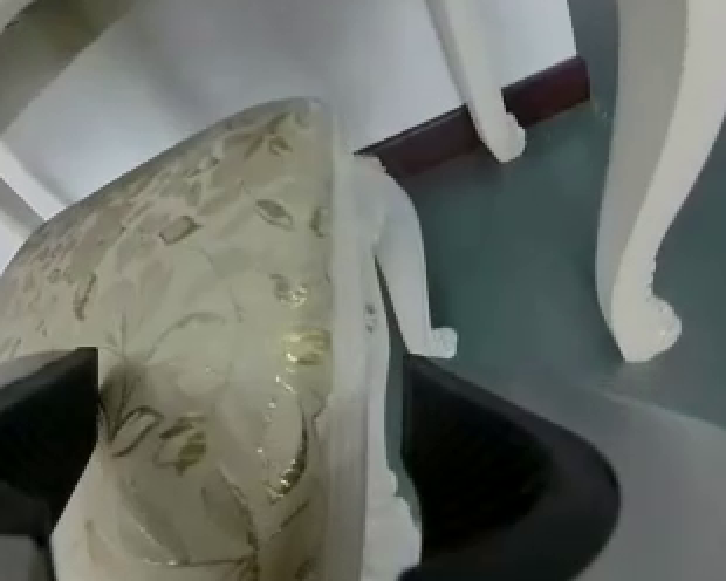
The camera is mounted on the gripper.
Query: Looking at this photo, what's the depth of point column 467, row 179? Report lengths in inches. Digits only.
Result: 24.8
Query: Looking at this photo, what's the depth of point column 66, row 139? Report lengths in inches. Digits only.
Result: 19.4
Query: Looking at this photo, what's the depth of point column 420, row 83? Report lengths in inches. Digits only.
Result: 21.0
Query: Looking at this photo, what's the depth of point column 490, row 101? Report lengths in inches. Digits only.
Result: 19.8
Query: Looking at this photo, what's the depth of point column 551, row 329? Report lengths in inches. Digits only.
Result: 20.7
